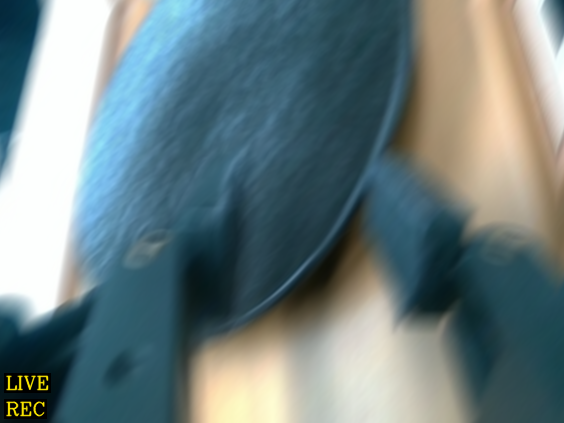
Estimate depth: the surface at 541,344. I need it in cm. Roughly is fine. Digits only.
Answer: 5
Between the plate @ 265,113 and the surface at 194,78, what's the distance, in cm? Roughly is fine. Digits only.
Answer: 7
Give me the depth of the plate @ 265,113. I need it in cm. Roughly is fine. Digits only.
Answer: 16
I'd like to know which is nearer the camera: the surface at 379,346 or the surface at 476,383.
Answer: surface at 476,383
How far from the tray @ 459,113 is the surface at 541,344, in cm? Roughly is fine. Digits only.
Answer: 9
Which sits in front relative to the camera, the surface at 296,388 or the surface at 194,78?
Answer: surface at 296,388
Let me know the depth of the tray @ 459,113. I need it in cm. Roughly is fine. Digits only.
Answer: 12
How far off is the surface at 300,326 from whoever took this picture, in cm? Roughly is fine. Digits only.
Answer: 14
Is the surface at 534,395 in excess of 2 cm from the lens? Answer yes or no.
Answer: yes
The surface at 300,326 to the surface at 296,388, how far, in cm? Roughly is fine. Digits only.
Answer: 2
